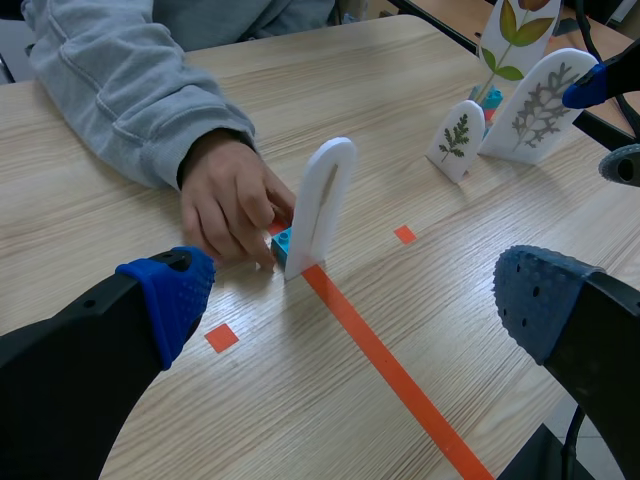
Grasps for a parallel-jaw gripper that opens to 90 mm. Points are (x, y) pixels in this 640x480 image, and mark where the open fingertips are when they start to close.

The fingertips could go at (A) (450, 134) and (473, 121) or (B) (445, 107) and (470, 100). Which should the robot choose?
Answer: A

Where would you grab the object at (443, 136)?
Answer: [[440, 114], [487, 143]]

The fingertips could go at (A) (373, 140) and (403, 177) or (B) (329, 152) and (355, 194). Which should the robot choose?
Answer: B

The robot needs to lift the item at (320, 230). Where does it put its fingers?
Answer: [[296, 156], [350, 198]]

